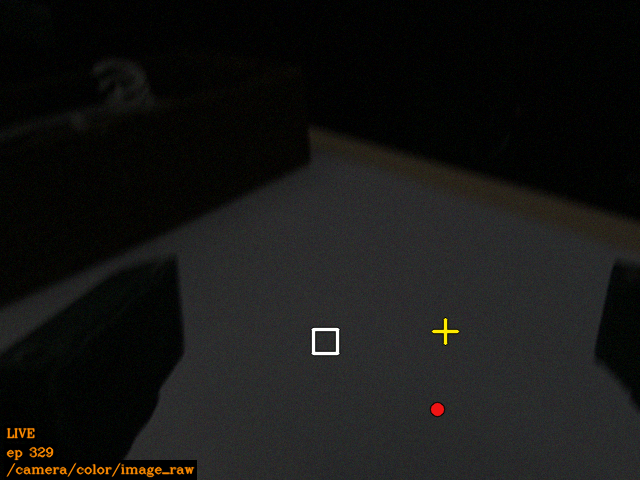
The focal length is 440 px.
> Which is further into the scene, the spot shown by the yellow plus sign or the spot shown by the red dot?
the spot shown by the yellow plus sign
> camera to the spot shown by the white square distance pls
approximately 0.320 m
